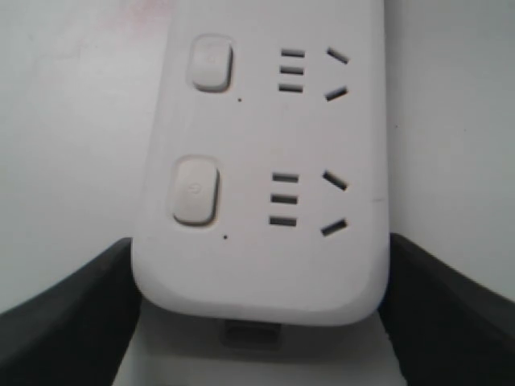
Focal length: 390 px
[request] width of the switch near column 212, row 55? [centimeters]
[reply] 1.1 cm
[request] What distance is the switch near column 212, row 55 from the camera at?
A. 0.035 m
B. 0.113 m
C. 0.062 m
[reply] B.
